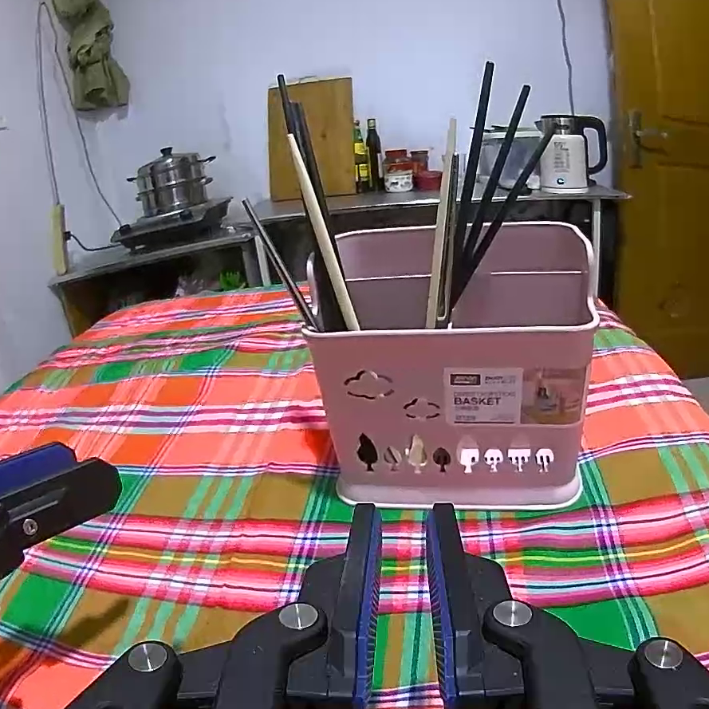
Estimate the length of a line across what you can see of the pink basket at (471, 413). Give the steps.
True size ~ 13.5 cm
Edges: (314, 365), (589, 365)
Apparent size = 589 - 314 = 275 px
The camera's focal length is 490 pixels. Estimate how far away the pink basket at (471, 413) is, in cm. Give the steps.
Depth = focal length * true size / apparent size = 490 * 13.5 / 275 = 24.1 cm
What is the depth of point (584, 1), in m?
1.288
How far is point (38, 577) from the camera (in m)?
0.239
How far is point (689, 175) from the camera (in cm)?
129.9
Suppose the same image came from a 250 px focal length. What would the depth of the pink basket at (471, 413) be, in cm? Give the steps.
Depth = focal length * true size / apparent size = 250 * 13.5 / 275 = 12.3 cm
